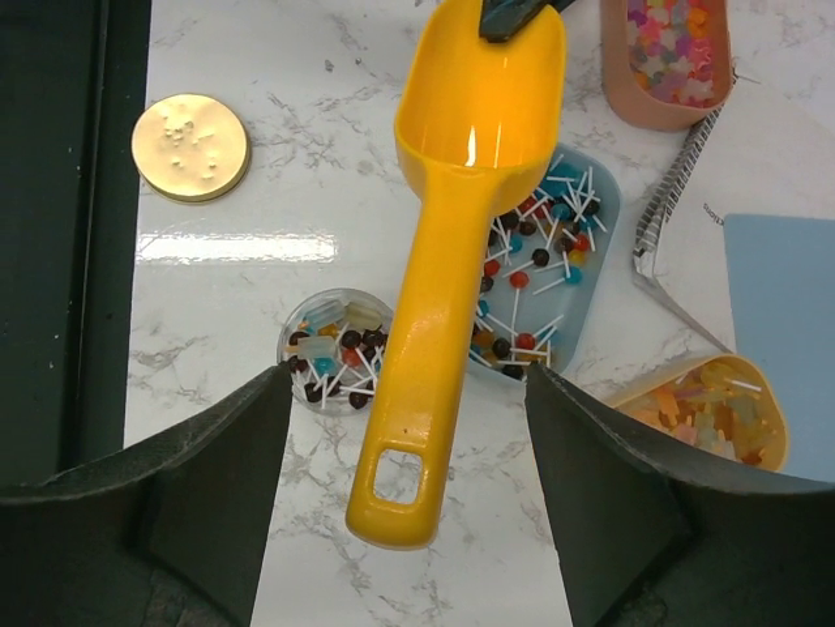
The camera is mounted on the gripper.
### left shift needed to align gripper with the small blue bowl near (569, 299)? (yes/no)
No.

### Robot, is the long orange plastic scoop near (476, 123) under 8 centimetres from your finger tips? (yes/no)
No.

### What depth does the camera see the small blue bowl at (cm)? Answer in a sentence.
It's roughly 41.6 centimetres from the lens.

